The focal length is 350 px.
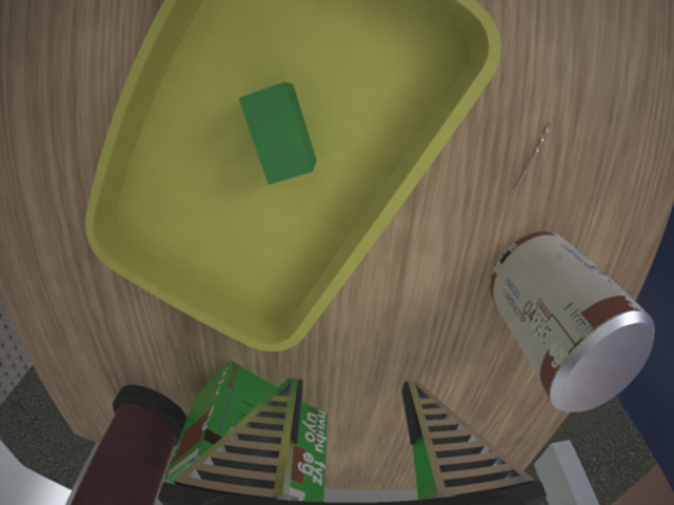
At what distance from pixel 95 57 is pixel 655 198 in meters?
0.447

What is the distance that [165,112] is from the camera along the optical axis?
0.188 metres

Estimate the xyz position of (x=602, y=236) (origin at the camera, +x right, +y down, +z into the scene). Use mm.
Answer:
(214, -13, 222)

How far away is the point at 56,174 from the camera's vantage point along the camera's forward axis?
20.6cm

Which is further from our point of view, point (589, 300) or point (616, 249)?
point (616, 249)

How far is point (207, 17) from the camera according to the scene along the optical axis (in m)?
0.162

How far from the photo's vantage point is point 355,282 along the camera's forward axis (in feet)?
0.796

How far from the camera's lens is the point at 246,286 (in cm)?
24.2

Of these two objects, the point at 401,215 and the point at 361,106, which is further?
the point at 401,215

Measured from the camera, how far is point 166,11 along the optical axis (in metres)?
0.135

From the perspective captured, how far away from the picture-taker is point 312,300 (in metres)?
0.224

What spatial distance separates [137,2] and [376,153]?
188 mm

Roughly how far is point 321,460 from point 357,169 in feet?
0.768

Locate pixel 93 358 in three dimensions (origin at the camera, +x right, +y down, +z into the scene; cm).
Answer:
(-25.7, 11.2, 29.2)

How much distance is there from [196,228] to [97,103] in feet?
0.388

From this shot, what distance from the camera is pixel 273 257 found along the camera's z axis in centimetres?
23.1

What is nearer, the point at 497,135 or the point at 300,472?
the point at 497,135
